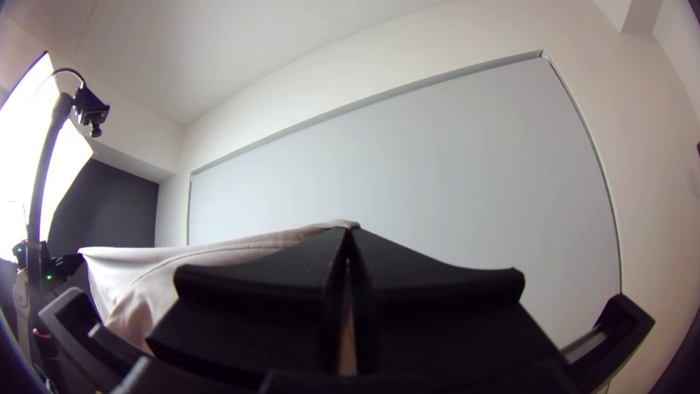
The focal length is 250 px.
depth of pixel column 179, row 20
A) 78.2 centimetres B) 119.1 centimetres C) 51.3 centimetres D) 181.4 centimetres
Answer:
A
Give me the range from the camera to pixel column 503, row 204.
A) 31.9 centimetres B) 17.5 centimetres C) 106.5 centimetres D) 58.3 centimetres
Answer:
D
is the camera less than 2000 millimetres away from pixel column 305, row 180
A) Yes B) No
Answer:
A
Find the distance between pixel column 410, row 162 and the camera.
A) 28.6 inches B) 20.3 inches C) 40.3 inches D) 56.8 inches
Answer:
A
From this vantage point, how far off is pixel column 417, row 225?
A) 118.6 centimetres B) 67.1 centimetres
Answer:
B
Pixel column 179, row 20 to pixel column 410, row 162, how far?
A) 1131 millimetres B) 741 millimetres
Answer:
A
